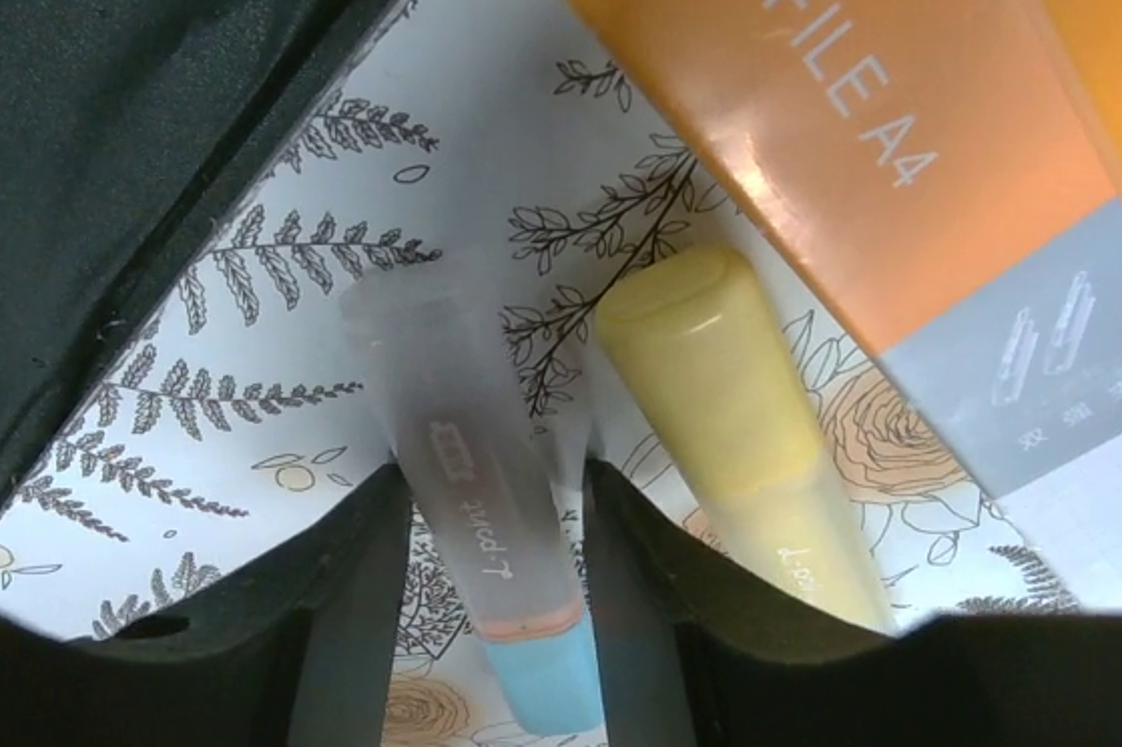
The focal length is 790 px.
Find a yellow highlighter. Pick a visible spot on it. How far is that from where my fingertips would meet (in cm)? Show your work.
Where the fingertips would meet: pixel (495, 476), depth: about 14.9 cm
Yellow highlighter: pixel (743, 426), depth: about 11.8 cm
Forward = object depth - fingertip depth = 11.8 - 14.9 = -3.1 cm
Right of the fingertips: about 3.7 cm
Down from the fingertips: about -1.1 cm
Distance = sqrt(forward^2 + right^2 + down^2) = sqrt((-3.1)^2 + 3.7^2 + (-1.1)^2) = 5.0 cm
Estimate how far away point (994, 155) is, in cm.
9.4
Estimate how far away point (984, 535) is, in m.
0.162
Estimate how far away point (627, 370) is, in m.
0.114
